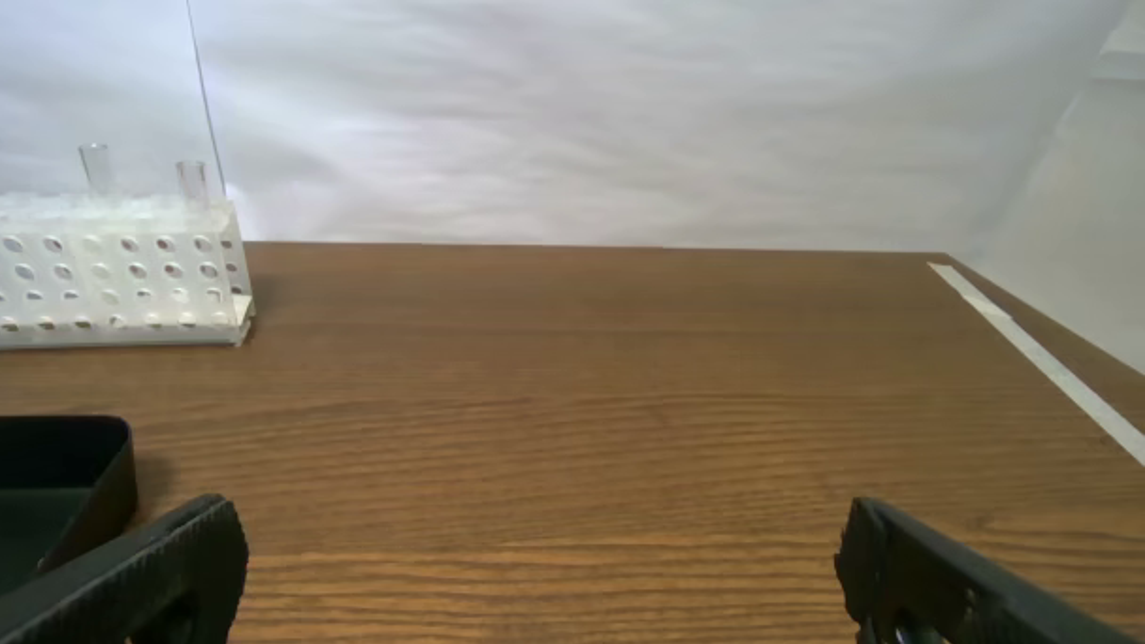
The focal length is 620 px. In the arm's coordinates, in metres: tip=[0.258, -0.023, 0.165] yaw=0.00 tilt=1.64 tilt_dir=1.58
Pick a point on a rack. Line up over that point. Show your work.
Rack: at (96, 273)
Going straight down, the gripper lands: below the image
Offset right in the image ≈ -0.308 m
Offset up in the image ≈ 0.282 m
Image right, in the arm's axes = (cos(yaw), sin(yaw)) = (cos(0.00), sin(0.00)) = (1.000, 0.000)
Image up, in the arm's axes = (-sin(yaw), cos(yaw)) = (0.000, 1.000)
Move = offset right · image right + offset up · image up = -0.308 · (1.000, 0.000) + 0.282 · (0.000, 1.000) = (-0.308, 0.282) m
New position = tip + move = (0.258, -0.023) + (-0.308, 0.282) = (-0.050, 0.259) m
Length of the move = √((-0.308)² + 0.282²) = 0.418 m
Lined up before moving (within 0.02 m)? 0.418 ≥ 0.02, so no
